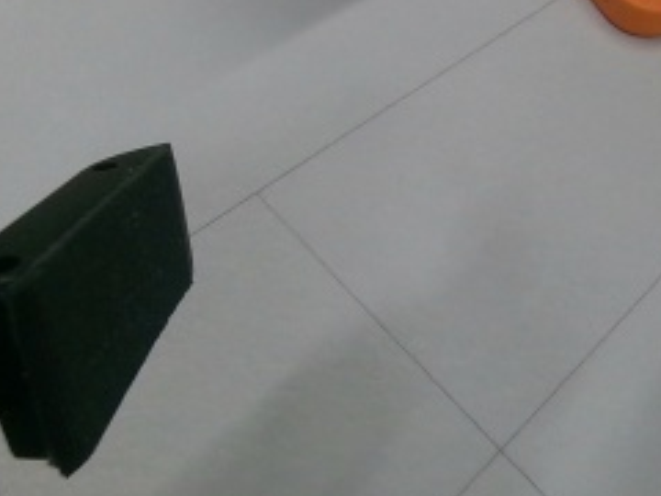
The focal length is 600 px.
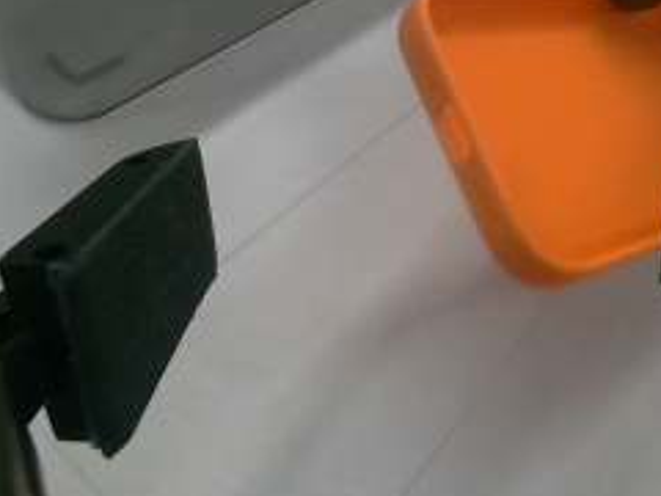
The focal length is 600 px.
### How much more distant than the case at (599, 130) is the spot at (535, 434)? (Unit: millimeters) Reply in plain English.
The spot at (535, 434) is farther from the camera than the case at (599, 130) by 36 mm.

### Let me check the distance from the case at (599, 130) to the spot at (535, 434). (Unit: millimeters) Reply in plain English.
A straight line from the case at (599, 130) to the spot at (535, 434) would be 99 mm long.

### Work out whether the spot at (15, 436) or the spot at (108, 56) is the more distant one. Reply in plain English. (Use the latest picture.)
Of the pair the spot at (15, 436) and the spot at (108, 56), the one farther out is the spot at (108, 56).

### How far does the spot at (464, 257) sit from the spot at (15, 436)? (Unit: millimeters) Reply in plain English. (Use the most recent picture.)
The segment joining the spot at (15, 436) and the spot at (464, 257) has a length of 180 mm.

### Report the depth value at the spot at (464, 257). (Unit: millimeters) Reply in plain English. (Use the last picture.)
Seen from the camera, the spot at (464, 257) lies at a depth of 217 mm.

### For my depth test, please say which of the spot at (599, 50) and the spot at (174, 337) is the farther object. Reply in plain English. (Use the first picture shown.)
Of the two, the spot at (599, 50) and the spot at (174, 337), the farther is the spot at (599, 50).

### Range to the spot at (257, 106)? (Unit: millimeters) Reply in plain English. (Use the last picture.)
The photo places the spot at (257, 106) at a depth of 238 mm.

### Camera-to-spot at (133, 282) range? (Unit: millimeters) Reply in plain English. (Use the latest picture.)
The camera is separated from the spot at (133, 282) by 82 mm.

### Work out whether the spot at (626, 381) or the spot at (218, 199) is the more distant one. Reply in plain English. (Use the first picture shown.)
From the camera's viewpoint, the farther of the spot at (626, 381) and the spot at (218, 199) is the spot at (218, 199).

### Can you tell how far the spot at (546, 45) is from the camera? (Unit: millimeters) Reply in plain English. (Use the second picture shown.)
The spot at (546, 45) lies at roughly 155 mm from the camera.

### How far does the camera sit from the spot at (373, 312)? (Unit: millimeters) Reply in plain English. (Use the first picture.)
The distance between the lens and the spot at (373, 312) is 150 mm.

